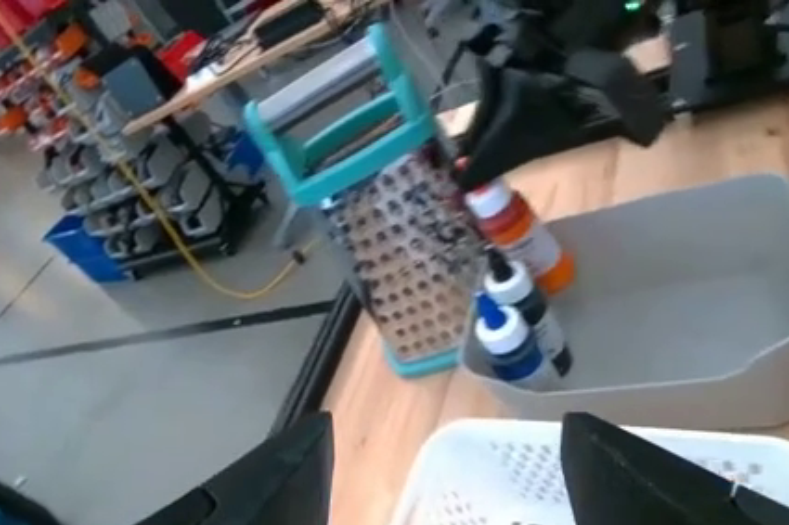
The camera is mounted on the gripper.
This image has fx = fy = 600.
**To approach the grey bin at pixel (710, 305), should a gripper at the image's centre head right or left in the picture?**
right

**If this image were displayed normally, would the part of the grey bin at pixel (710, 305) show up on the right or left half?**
right

